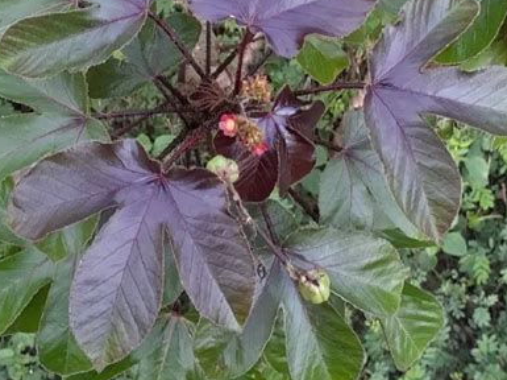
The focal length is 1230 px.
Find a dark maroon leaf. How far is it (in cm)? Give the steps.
Position in the image: (137, 240)
Opposite edges: (29, 172), (248, 312)
Span in the image = sqrt((248 - 29)^2 + (312 - 172)^2) = 260 px
Actual span: about 8.9 cm
Depth = focal length * actual span / span in the image = 1230 * 8.9 / 260 = 42.1 cm
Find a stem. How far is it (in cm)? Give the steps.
Position in the image: (136, 112)
Opposite edges: (95, 116), (177, 110)
Span in the image = sqrt((177 - 95)^2 + (116 - 110)^2) = 82 px
Actual span: about 3.2 cm
Depth = focal length * actual span / span in the image = 1230 * 3.2 / 82 = 48.0 cm
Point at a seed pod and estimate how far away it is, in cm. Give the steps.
Position in the image: (315, 286)
Opposite edges: (306, 272), (323, 301)
Span in the image = sqrt((323 - 306)^2 + (301 - 272)^2) = 34 px
Actual span: about 1.2 cm
Depth = focal length * actual span / span in the image = 1230 * 1.2 / 34 = 43.4 cm
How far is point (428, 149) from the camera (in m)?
0.43
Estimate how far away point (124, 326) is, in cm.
42.2
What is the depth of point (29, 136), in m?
0.47
